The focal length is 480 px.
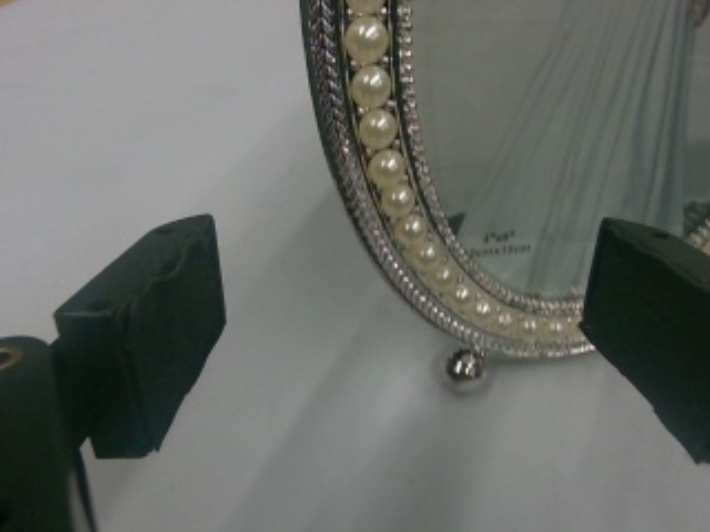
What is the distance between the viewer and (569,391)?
0.136 metres

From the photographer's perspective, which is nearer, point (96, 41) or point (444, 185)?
point (444, 185)

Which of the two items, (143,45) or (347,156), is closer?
(347,156)

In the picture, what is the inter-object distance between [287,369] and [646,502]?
3.96 inches

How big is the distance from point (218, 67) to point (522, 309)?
0.184 metres

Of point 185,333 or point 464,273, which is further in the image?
point 464,273

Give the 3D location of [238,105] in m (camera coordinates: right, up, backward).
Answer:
(-0.051, 0.070, -0.212)

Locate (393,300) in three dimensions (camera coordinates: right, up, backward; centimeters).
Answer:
(1.3, -1.1, -15.4)

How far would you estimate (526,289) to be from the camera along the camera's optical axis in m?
0.125

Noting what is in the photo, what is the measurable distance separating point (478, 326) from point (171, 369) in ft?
0.219

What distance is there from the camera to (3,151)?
0.189 meters

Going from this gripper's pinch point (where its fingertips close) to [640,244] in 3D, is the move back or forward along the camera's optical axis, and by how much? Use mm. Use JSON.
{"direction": "back", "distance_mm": 25}

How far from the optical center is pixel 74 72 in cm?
22.3

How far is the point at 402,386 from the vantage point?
136 mm

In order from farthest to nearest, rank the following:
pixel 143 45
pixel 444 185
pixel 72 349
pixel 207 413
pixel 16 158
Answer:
pixel 143 45
pixel 16 158
pixel 207 413
pixel 444 185
pixel 72 349

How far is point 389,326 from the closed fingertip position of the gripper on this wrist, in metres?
0.047

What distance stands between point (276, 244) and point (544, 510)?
0.366 ft

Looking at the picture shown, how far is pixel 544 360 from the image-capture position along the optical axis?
0.467 feet

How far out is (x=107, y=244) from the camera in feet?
0.536

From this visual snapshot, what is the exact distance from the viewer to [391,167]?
0.089 metres

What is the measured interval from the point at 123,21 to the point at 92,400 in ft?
0.815

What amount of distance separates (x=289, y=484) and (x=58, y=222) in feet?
0.395

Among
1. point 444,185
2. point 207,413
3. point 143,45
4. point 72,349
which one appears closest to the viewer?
point 72,349

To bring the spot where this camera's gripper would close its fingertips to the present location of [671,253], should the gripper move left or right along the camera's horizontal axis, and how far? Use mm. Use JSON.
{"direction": "right", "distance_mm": 44}

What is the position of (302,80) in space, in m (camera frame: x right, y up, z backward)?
(-0.024, 0.087, -0.226)

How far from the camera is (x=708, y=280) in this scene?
0.235ft

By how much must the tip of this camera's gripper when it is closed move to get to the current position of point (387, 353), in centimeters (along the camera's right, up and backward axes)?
(0.1, -3.0, -3.5)
